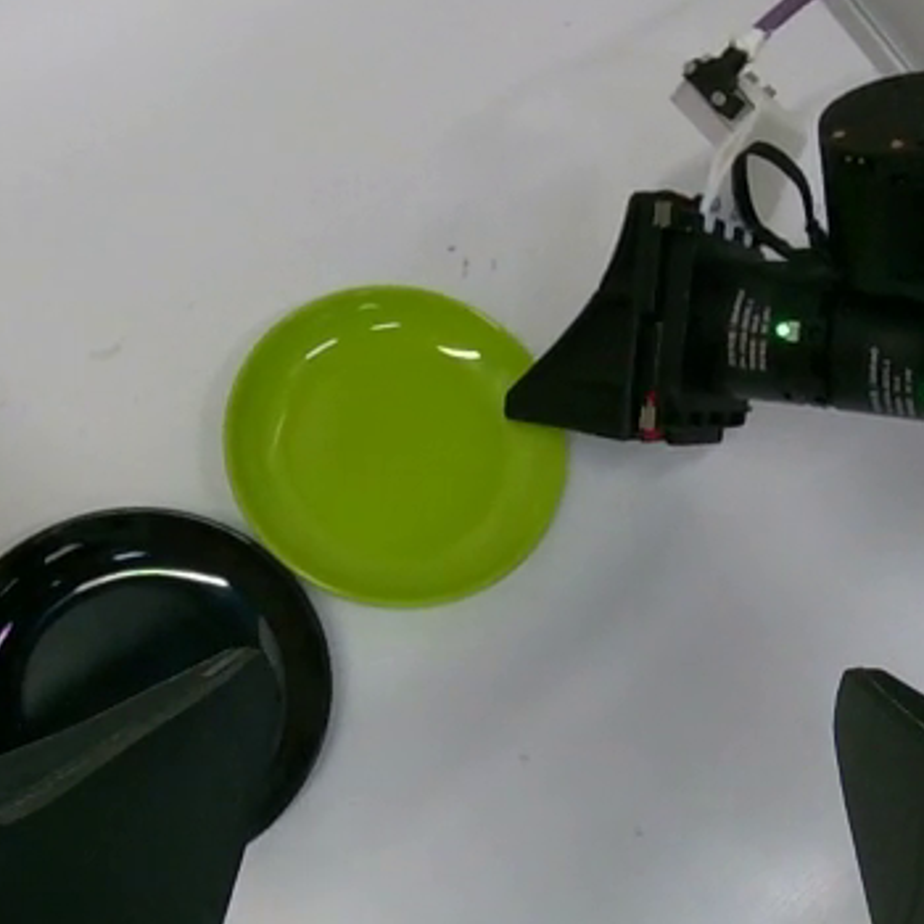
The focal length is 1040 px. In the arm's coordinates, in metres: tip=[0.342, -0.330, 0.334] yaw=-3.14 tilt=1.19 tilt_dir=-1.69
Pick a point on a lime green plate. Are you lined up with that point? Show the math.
Lime green plate: at (384, 473)
Where the gripper would land, going straight down: (367, 806)
Offset right in the image ≈ -0.004 m
Offset up in the image ≈ 0.146 m
Image right, in the arm's axes = (cos(yaw), sin(yaw)) = (cos(-3.14), sin(-3.14)) = (-1.000, -0.002)
Image up, in the arm's axes = (-sin(yaw), cos(yaw)) = (0.002, -1.000)
Move = offset right × image right + offset up × image up = -0.004 × (-1.000, -0.002) + 0.146 × (0.002, -1.000) = (0.004, -0.146) m
New position = tip + move = (0.342, -0.330) + (0.004, -0.146) = (0.346, -0.476) m
Length of the move = √(0.004² + (-0.146)²) = 0.146 m
Lined up (within 0.02 m)? 0.146 ≥ 0.02, so no
